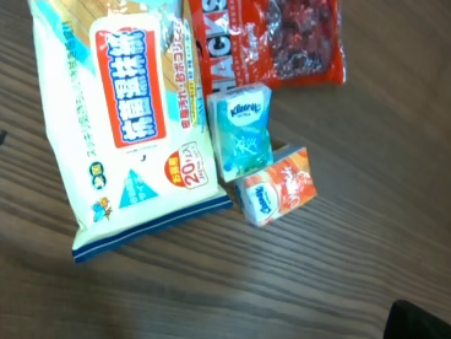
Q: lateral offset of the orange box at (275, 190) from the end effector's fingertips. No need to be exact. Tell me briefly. About 8 centimeters right.
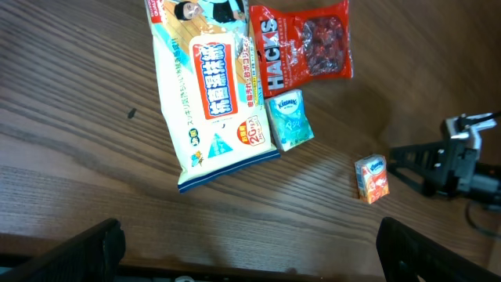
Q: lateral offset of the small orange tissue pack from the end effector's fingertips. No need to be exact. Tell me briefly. About 20 centimeters right.
